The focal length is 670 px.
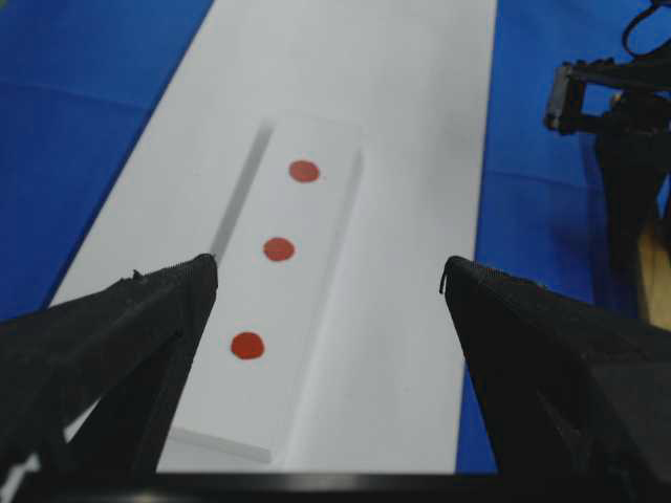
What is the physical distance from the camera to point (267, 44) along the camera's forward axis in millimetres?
504

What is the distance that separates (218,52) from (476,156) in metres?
0.204

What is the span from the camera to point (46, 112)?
45.2 cm

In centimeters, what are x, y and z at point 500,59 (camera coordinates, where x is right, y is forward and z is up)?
(13.8, 52.0, 14.7)

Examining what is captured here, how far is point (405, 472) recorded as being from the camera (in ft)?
1.076

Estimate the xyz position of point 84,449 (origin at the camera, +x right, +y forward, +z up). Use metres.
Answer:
(-0.045, 0.125, -0.038)

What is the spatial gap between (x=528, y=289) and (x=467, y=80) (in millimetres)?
393

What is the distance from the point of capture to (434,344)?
361 mm

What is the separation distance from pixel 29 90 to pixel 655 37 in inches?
19.52

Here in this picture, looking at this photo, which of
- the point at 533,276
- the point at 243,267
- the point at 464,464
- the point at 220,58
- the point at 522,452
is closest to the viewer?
the point at 522,452

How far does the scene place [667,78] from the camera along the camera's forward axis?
32.0cm

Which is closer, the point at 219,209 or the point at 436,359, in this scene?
the point at 436,359

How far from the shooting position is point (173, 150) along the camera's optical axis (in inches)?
17.04

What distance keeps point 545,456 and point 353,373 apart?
0.228 meters

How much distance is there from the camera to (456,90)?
48.7cm

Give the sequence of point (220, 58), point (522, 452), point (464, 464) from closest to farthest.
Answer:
1. point (522, 452)
2. point (464, 464)
3. point (220, 58)

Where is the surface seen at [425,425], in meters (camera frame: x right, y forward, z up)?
(0.050, 0.333, -0.089)

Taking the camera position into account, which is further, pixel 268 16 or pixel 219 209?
pixel 268 16

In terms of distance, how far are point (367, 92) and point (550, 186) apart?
143 millimetres

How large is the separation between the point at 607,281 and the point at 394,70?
0.214 metres

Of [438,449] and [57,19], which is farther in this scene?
[57,19]

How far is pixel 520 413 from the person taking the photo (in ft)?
0.423

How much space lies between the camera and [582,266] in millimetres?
407
